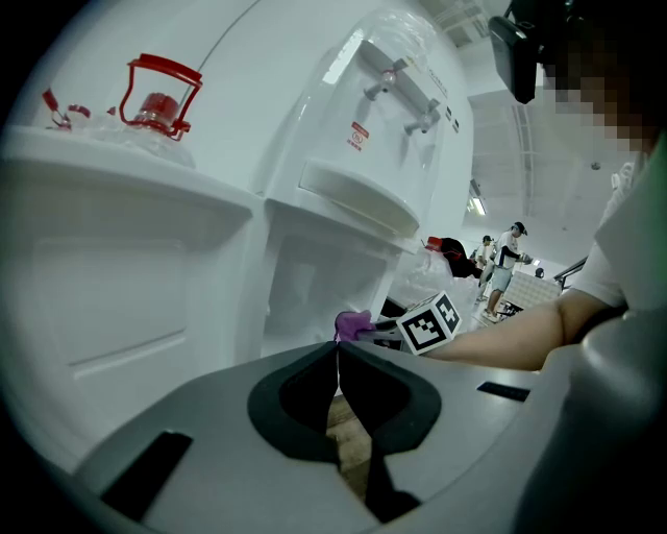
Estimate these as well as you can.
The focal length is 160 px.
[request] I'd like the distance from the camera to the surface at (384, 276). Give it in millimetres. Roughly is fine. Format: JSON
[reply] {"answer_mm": 333}
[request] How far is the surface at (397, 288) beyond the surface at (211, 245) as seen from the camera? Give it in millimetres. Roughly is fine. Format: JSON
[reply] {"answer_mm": 382}
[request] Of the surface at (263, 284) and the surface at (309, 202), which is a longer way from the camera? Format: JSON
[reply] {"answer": "surface at (263, 284)"}
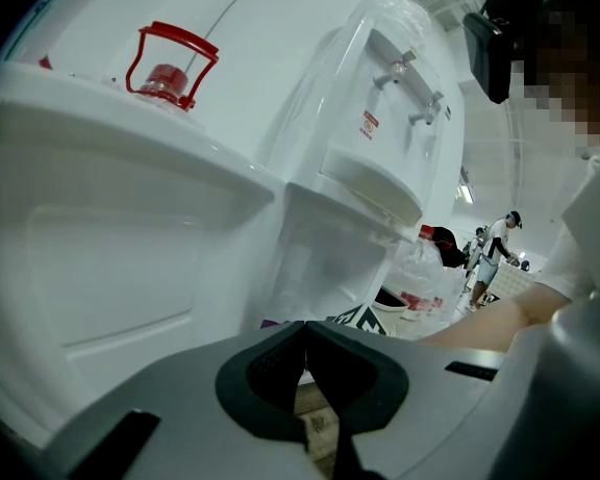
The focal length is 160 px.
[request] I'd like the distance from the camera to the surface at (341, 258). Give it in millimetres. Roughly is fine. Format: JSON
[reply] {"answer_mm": 282}
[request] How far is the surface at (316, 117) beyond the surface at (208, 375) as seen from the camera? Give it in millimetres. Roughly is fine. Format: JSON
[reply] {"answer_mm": 106}
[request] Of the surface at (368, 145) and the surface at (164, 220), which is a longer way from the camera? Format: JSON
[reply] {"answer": "surface at (368, 145)"}
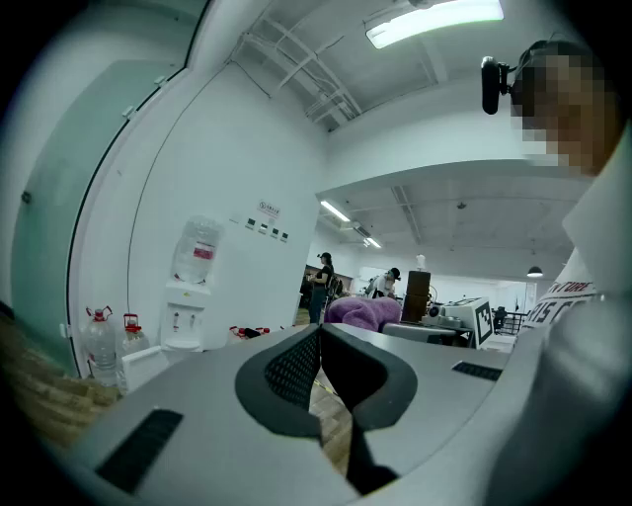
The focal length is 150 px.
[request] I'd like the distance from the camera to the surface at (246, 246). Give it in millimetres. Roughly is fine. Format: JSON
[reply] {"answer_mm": 1265}
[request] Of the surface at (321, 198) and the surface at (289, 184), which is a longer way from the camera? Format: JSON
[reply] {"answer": "surface at (321, 198)"}
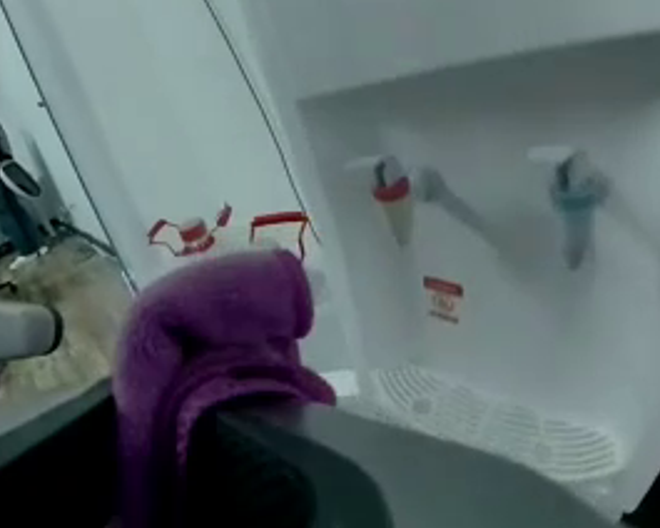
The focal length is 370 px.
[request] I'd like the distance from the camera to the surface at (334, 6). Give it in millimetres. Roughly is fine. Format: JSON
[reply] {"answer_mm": 209}
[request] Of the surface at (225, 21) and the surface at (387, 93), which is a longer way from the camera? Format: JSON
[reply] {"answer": "surface at (225, 21)"}
